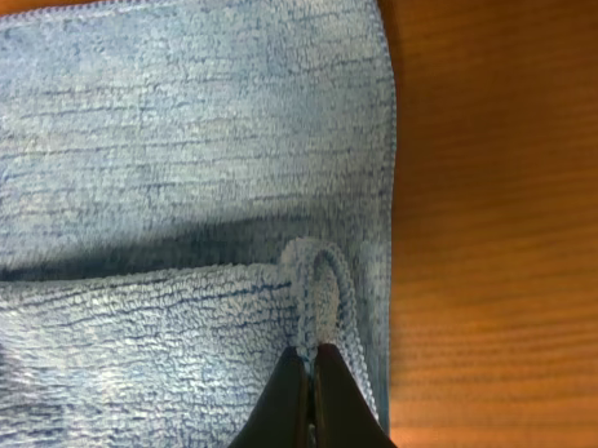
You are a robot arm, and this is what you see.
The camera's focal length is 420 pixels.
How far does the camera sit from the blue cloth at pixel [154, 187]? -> 151 millimeters
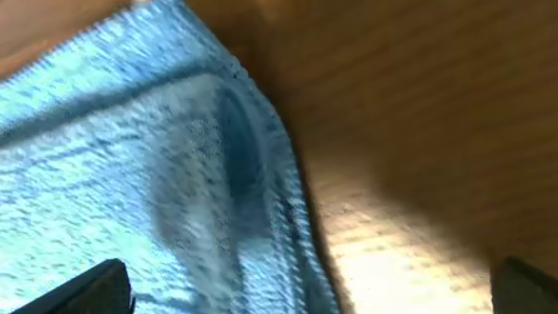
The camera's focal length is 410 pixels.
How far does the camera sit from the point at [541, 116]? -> 83 millimeters
